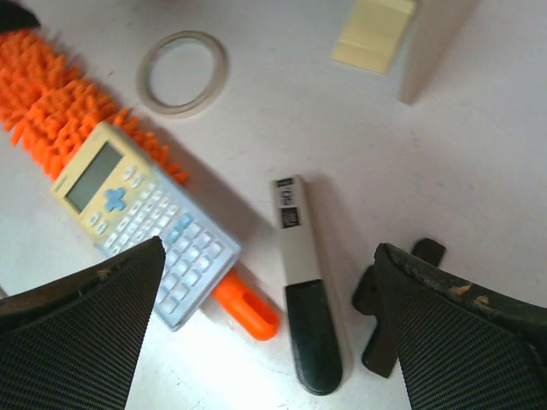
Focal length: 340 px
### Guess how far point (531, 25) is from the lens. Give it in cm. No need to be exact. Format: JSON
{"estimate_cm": 27}

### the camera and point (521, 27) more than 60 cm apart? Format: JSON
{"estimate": false}

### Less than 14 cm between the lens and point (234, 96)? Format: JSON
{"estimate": false}

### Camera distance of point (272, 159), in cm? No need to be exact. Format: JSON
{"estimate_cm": 29}

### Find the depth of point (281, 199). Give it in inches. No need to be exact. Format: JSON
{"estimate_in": 10}

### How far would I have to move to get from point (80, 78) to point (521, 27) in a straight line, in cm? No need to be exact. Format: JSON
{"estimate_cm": 42}

